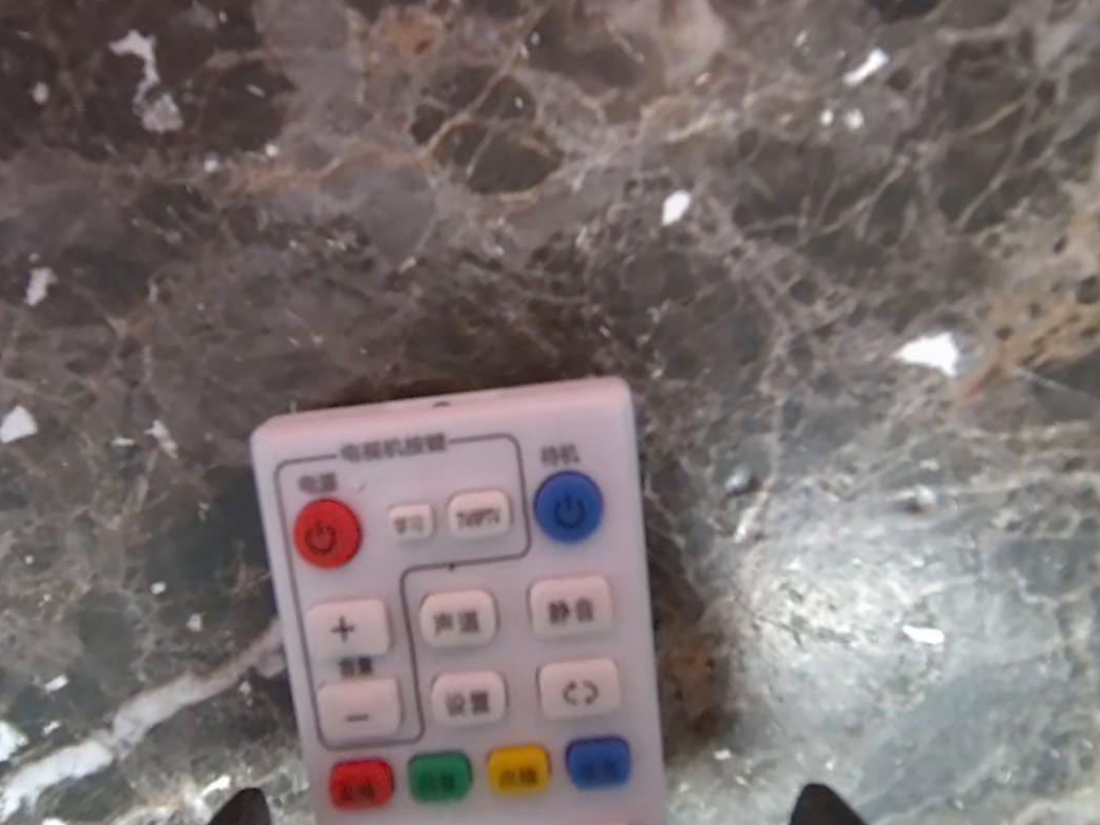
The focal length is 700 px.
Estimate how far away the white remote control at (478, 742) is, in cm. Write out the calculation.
True size ≈ 4.8 cm
Opposite edges: (307, 762), (658, 722)
Apparent size = √((658 - 307)² + (762 - 722)²) = 353 px
Distance from the camera = focal length · true size / apparent size = 700 · 4.8 / 353 = 9.5 cm
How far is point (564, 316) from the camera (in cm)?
10.0
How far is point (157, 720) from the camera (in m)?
0.114
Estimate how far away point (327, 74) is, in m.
0.094
